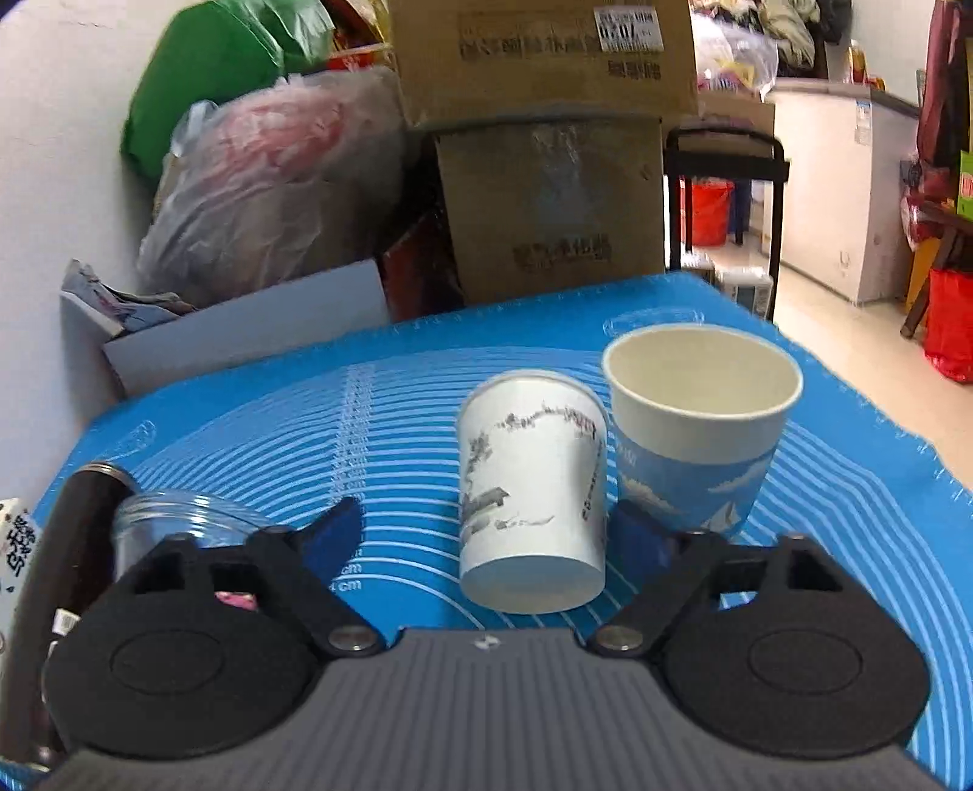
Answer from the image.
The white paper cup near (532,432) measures 5.2 centimeters across.
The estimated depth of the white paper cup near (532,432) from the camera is 16.4 centimeters.
